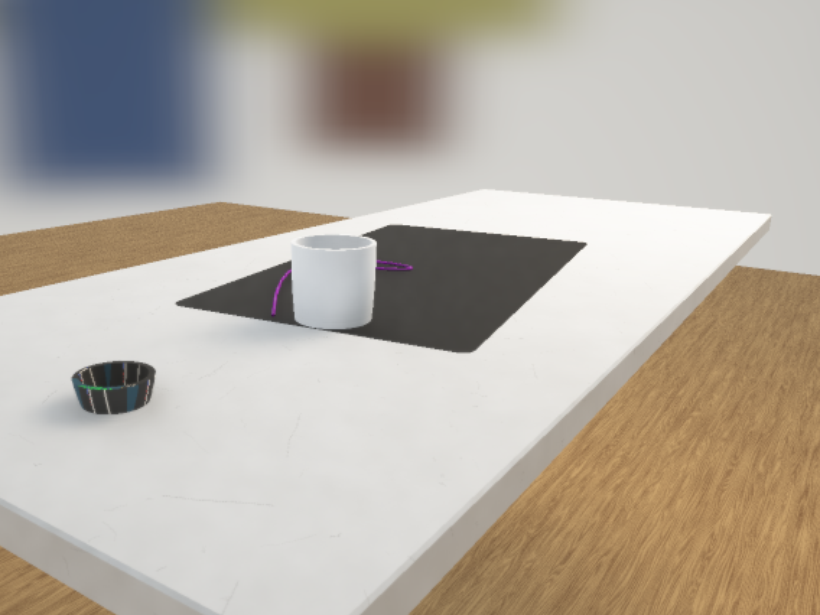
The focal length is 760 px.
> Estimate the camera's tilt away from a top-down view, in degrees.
74°
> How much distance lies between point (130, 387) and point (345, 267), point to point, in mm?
227 millimeters
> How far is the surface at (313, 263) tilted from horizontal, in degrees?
89°
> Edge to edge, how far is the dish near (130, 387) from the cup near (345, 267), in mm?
177 millimeters
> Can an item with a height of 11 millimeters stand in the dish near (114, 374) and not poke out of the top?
yes
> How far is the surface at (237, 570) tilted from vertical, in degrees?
90°
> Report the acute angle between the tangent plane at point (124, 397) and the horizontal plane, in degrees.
77°
